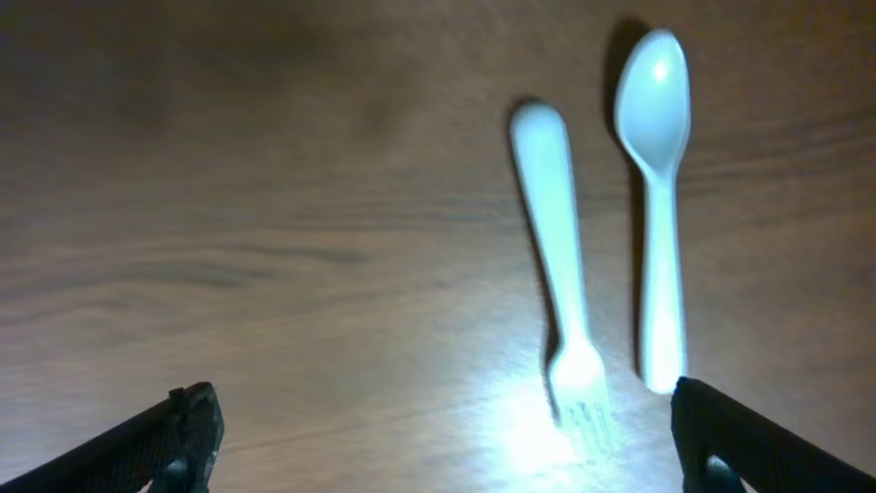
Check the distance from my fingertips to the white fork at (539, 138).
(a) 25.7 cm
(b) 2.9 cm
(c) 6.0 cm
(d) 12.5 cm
(d)
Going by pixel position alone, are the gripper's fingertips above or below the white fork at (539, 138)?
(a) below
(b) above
(a)
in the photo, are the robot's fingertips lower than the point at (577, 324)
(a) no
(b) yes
(b)
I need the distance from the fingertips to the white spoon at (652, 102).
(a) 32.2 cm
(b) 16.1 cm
(b)
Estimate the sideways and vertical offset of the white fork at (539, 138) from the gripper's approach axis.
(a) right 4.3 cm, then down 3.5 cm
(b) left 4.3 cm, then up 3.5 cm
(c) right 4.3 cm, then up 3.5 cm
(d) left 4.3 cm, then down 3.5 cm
(c)
